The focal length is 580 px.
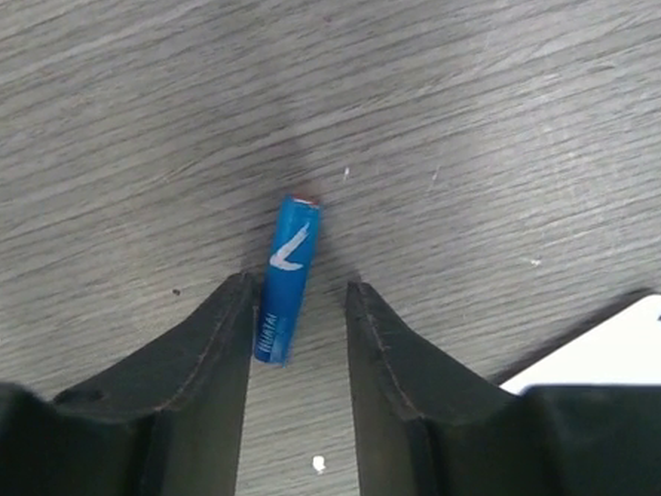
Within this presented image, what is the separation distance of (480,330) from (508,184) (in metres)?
0.039

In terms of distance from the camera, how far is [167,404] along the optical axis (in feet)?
0.234

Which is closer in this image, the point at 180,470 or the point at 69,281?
the point at 180,470

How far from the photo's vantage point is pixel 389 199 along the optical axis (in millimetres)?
144

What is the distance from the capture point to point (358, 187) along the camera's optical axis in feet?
0.471

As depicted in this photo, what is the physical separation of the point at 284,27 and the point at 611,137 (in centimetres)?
8.2

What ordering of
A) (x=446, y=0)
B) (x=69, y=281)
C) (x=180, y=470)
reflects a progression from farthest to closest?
(x=69, y=281) → (x=446, y=0) → (x=180, y=470)

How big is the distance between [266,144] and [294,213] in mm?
18

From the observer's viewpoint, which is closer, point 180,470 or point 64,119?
point 180,470

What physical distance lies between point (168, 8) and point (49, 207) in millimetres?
59

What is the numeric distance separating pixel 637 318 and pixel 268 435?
10.2 centimetres

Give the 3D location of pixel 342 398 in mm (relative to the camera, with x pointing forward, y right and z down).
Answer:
(160, 3, 41)

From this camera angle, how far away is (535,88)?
137 mm

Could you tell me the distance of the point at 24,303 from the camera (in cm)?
15.3

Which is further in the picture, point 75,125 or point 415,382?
point 75,125

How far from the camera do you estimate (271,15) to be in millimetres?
132

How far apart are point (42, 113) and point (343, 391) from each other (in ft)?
0.346

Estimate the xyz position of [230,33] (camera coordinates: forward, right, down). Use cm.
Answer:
(13.3, -2.3, -5.0)

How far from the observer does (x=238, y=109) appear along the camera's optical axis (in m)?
0.138

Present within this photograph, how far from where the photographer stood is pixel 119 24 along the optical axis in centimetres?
13.3

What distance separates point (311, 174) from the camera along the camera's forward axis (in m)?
0.143

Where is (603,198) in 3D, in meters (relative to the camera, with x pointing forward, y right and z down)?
(0.144, 0.067, -0.012)

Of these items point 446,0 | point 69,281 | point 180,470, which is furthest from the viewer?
point 69,281
